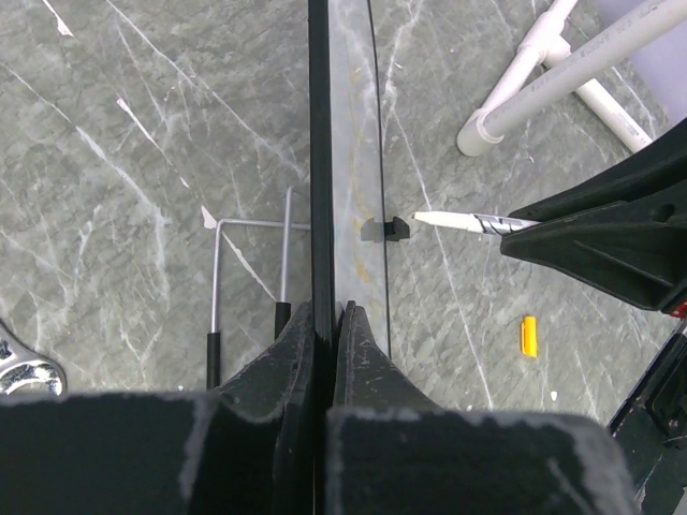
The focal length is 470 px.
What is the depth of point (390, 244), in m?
0.45
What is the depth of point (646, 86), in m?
0.65
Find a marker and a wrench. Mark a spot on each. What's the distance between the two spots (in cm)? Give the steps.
Marker: pixel (487, 224), depth ≈ 24.4 cm
Wrench: pixel (19, 367), depth ≈ 31.7 cm
Offset in the image plane ≈ 31.6 cm
Depth offset = 31.7 - 24.4 = 7.3 cm
Total distance = √(offset in the image plane² + depth offset²) = √(31.6² + 7.3²) = 32.4 cm
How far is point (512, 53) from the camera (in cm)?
55.8
